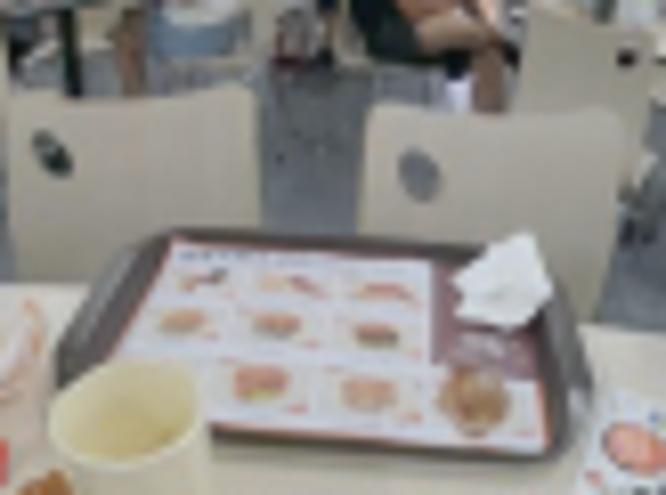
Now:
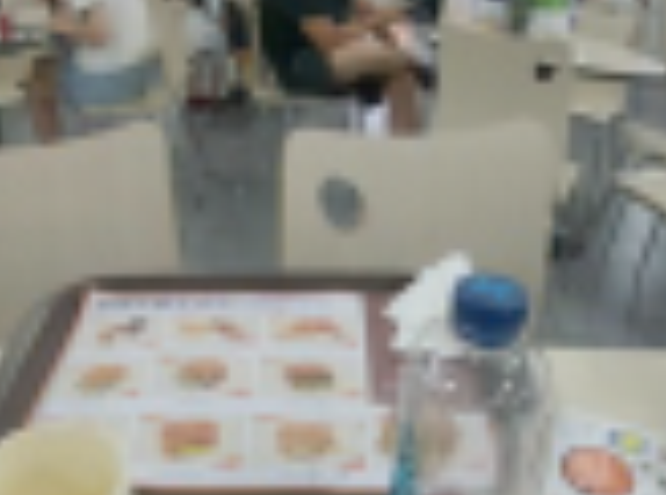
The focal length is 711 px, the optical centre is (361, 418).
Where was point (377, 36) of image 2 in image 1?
[465, 11]
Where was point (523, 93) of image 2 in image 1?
[605, 79]
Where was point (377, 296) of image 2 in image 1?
[445, 265]
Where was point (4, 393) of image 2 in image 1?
[89, 330]
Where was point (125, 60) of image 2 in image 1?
[214, 18]
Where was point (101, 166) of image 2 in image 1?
[191, 123]
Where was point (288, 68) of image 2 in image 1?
[376, 36]
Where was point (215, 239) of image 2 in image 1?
[295, 196]
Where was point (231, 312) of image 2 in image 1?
[308, 270]
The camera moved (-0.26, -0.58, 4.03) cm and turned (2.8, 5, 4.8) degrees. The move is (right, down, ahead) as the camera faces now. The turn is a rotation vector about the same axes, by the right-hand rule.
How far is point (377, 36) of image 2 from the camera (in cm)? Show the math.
Same point in image 1: (465, 11)
Lens distortion: too large to triangulate
Depth by eye ≈ 233.1 cm
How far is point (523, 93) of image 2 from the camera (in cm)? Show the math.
Same point in image 1: (605, 79)
Lens distortion: too large to triangulate
Depth by eye ≈ 158.7 cm
